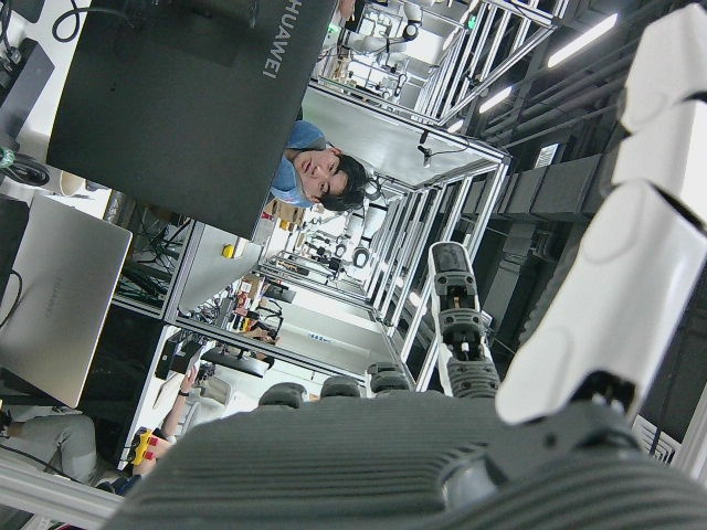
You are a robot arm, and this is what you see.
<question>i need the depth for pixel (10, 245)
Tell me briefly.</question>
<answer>Around 784 millimetres.</answer>
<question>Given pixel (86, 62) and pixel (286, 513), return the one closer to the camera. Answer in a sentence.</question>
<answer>The nearer one is pixel (286, 513).</answer>
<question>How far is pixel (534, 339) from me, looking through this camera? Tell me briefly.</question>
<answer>78 millimetres or so.</answer>
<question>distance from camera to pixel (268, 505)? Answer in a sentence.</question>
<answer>Its depth is about 83 millimetres.</answer>
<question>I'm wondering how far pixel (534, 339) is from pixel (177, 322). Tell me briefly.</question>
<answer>Straight line: 2268 millimetres.</answer>
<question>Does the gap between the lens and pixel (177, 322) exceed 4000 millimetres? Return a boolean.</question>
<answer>False</answer>
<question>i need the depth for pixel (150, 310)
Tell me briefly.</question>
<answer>2162 millimetres or so.</answer>
